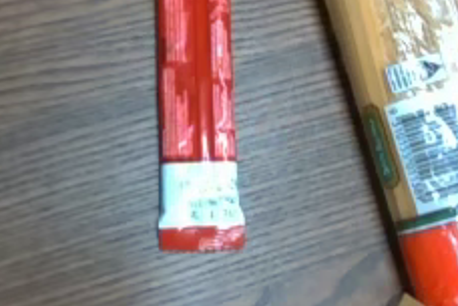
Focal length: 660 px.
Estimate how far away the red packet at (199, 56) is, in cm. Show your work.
Real size: about 2.8 cm
Endpoints: (160, 58), (230, 56)
Size in pixels = sqrt((230 - 160)^2 + (58 - 56)^2) = 70 px
Distance = focal length * real size / size in pixels = 660 * 2.8 / 70 = 26.4 cm
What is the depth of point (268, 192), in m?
0.262
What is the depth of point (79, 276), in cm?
24.8
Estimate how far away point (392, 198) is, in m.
0.257
